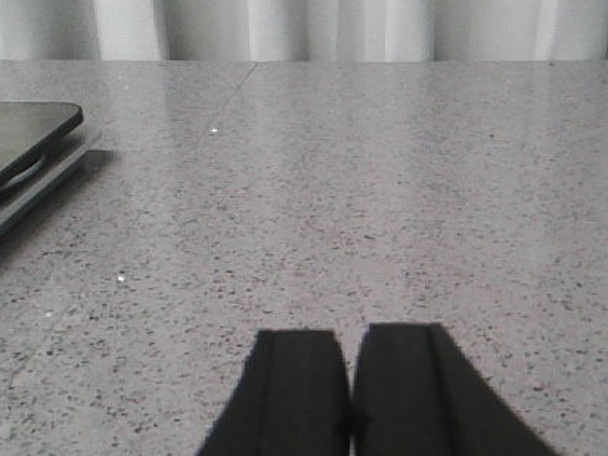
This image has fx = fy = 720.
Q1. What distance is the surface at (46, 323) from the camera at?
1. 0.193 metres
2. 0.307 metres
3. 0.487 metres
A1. 2. 0.307 metres

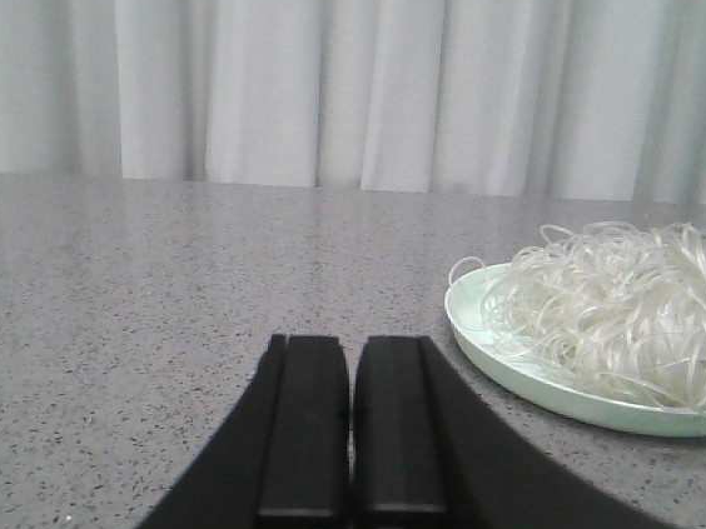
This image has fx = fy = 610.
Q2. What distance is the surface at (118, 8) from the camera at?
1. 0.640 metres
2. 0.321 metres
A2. 1. 0.640 metres

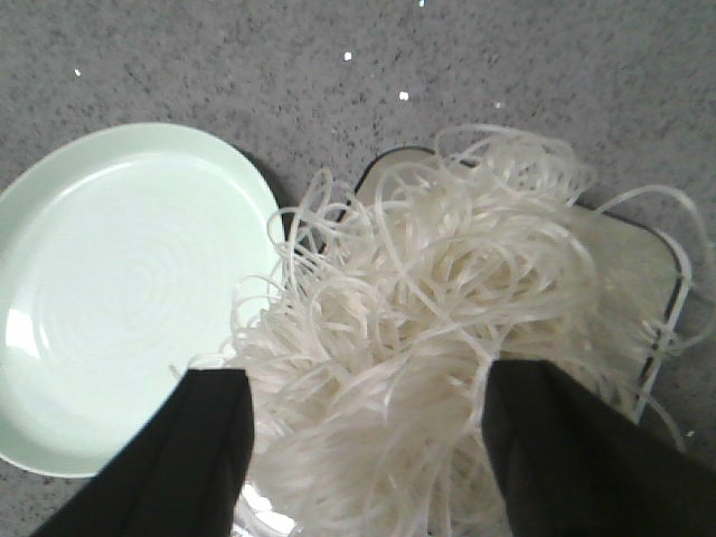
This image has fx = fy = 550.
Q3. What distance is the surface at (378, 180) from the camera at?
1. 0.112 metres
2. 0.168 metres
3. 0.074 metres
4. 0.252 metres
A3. 4. 0.252 metres

